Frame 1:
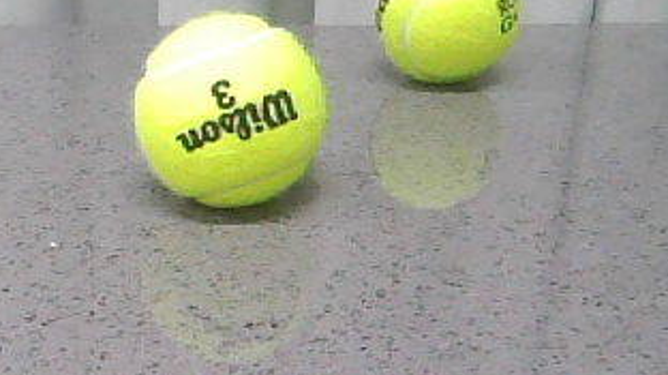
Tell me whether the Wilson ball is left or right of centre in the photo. left
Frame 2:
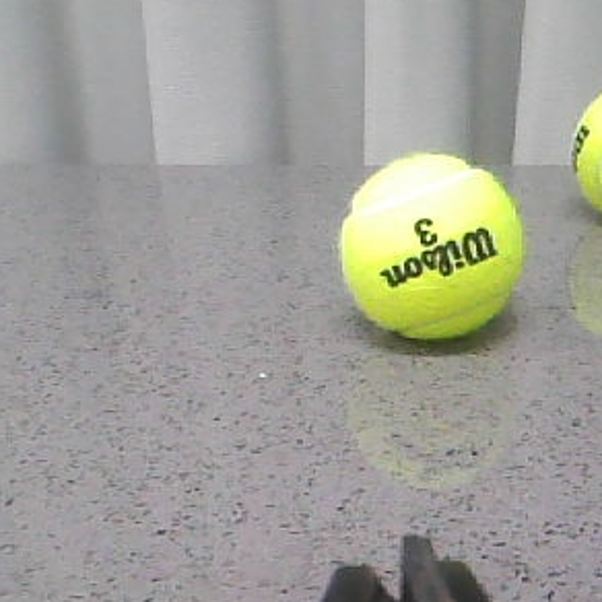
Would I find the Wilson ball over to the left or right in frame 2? right
